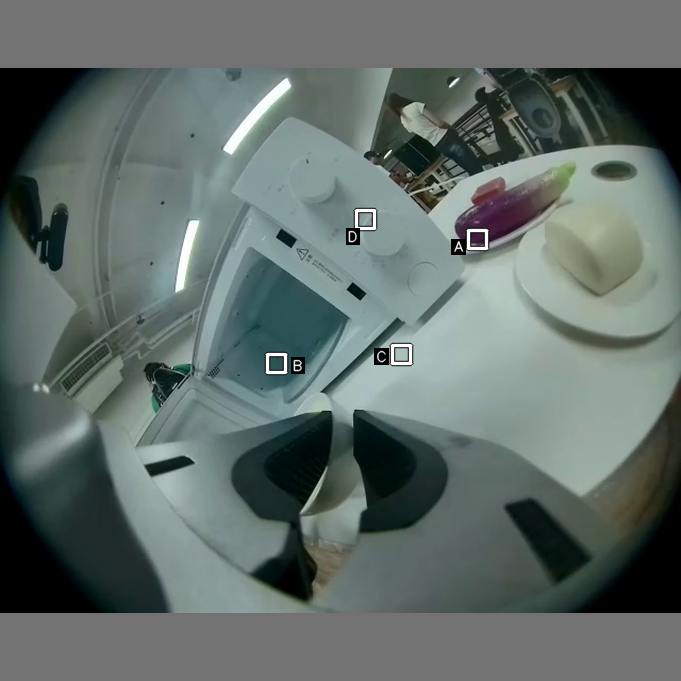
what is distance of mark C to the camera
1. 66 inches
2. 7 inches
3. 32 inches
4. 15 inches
2. 7 inches
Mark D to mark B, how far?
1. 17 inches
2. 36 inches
1. 17 inches
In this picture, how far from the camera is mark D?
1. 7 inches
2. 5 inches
2. 5 inches
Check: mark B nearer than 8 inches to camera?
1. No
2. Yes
1. No
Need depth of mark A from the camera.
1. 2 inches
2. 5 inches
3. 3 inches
2. 5 inches
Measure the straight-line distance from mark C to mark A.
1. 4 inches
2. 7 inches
2. 7 inches
